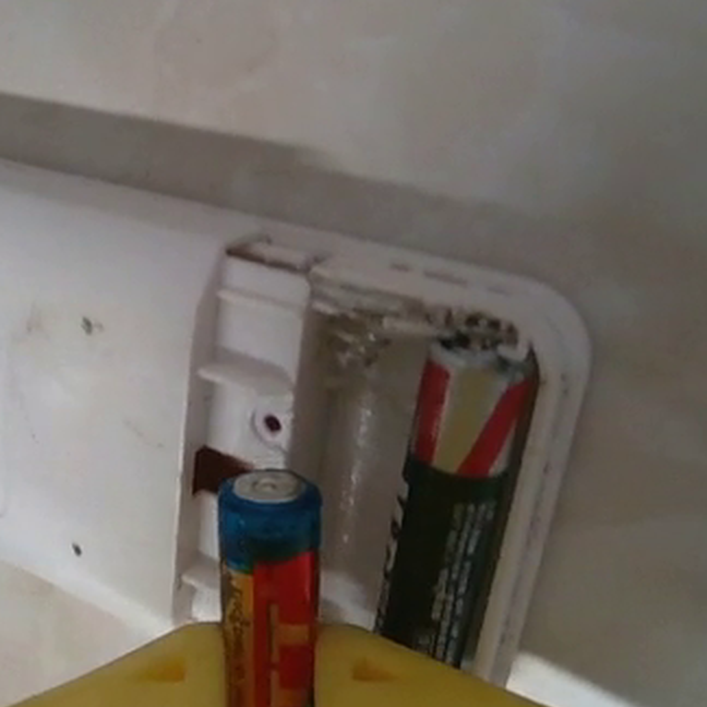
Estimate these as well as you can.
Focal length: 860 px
### A vertical partition drawn in the image halfway between the seated battery located at [459, 513] and the loose battery located at [271, 622] splits the picture in two. Which part holds the loose battery located at [271, 622]: left or right?
Left

### Suppose wrapping paper unrolled sideways across the frame reached the loose battery located at [271, 622] first and the seated battery located at [459, 513] second. Which edge, right or left, did it start at?
Left

